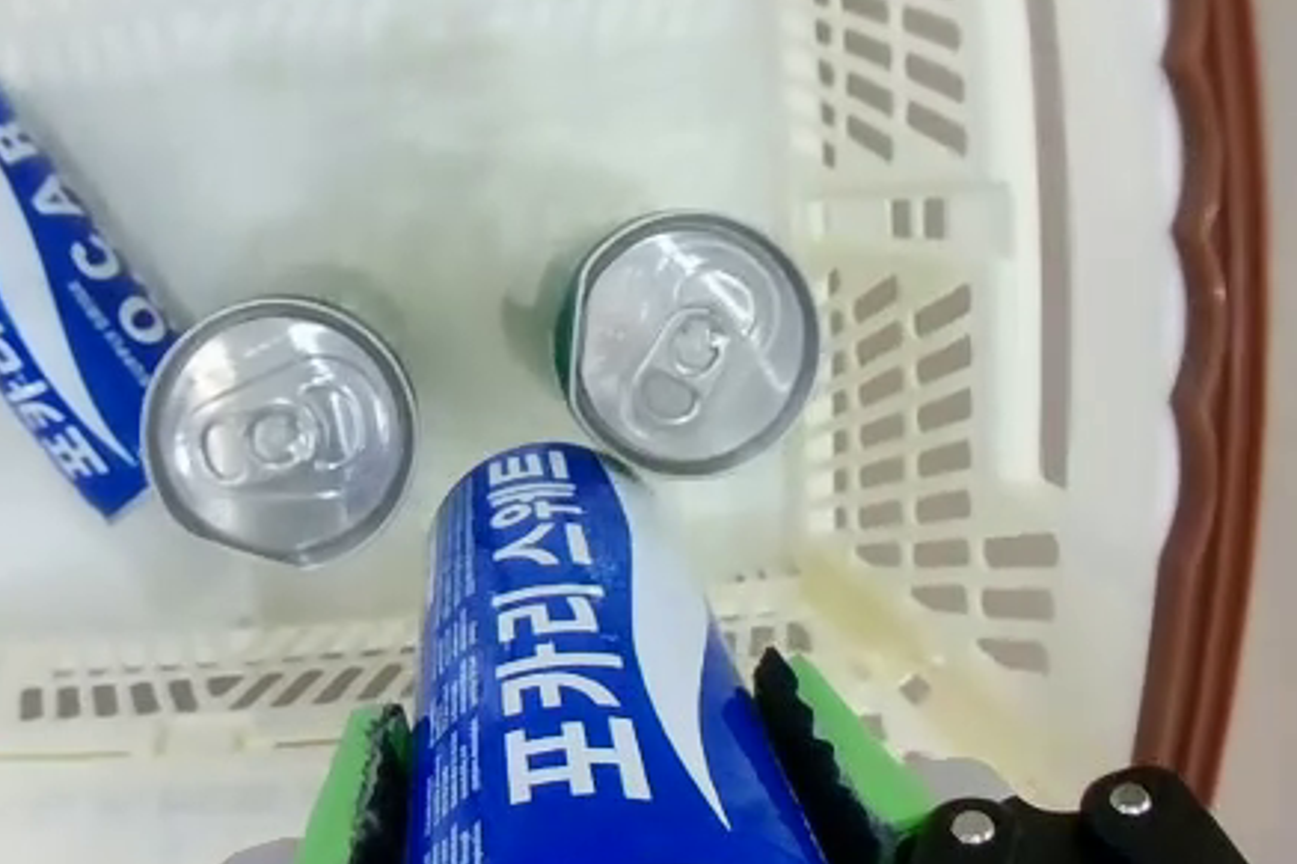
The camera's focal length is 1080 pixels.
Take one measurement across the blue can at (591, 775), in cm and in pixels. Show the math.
Actual span ~ 4.4 cm
Opposite edges: (415, 779), (786, 771)
Apparent span = sqrt((786 - 415)**2 + (779 - 771)**2) = 371 px
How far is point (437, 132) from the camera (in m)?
0.317
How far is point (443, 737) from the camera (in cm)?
12.9
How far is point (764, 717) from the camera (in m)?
0.135
